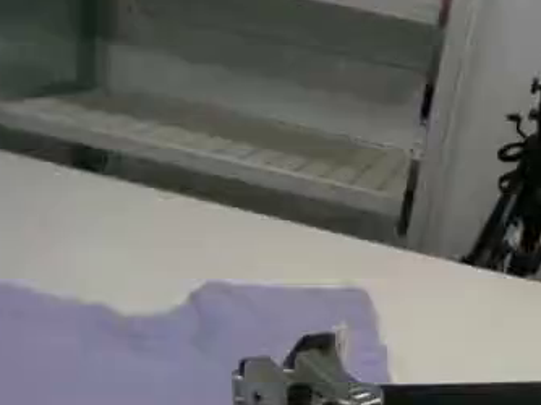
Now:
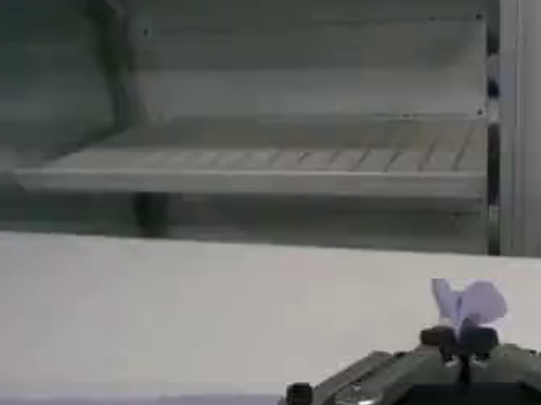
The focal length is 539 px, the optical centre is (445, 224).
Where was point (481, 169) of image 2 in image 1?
[400, 194]
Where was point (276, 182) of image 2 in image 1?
[225, 166]
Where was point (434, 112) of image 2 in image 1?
[373, 141]
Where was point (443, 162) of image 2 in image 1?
[371, 182]
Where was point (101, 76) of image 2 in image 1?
[75, 37]
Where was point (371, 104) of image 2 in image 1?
[320, 121]
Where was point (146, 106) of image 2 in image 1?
[110, 73]
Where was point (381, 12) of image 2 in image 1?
[346, 47]
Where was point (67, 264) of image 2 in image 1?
[56, 187]
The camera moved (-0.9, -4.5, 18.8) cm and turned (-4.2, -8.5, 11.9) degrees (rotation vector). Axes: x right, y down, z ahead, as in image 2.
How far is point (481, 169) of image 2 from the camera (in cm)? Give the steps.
Match in image 1: (400, 194)
Lens distortion: small
Corrected for the turn = (400, 194) rotated by (4.2, 8.5, -11.9) degrees = (470, 156)
Disparity in y = 156 − 169 = -13 px
Pixels from centre = 156 − 224 = -68 px
Depth = (focal length × move down − pixels from centre × move ahead) / disparity = (539 × (-4.5) − (-68) × 18.8) / (-13) = (-2425.5 − (-1278.4)) / (-13) = -1147.1 / (-13) = 88.2 cm
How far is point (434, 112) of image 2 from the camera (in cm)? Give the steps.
Match in image 1: (373, 141)
Lens distortion: small
Corrected for the turn = (373, 141) rotated by (4.2, 8.5, -11.9) degrees = (433, 110)
Disparity in y = 110 − 112 = -2 px, too small to triangulate
Estimated depth ≈ 119.8 cm
